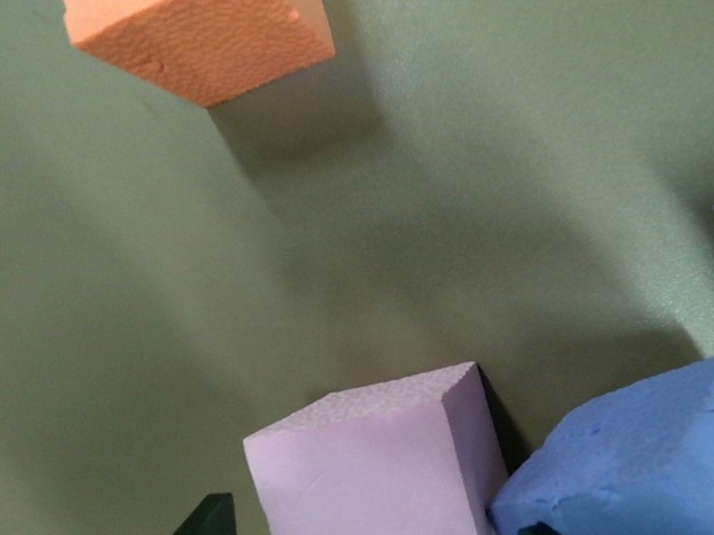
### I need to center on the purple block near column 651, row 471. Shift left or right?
right

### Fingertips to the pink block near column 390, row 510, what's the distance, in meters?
0.038 meters

